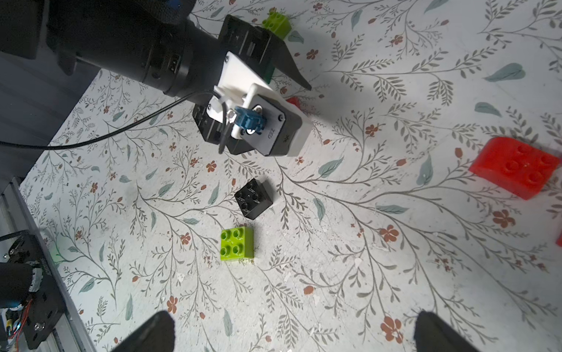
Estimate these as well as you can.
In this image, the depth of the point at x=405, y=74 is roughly 27.8 centimeters.
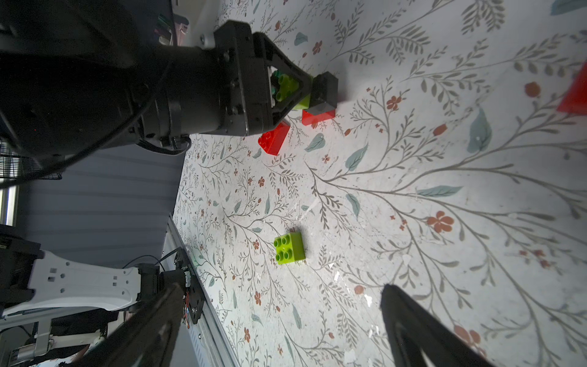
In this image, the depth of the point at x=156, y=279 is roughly 47.8 centimeters.
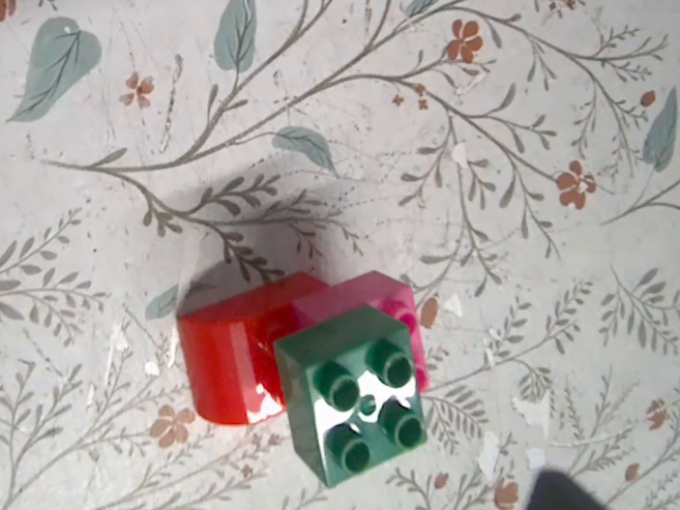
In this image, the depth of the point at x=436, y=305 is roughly 27.8 centimeters.
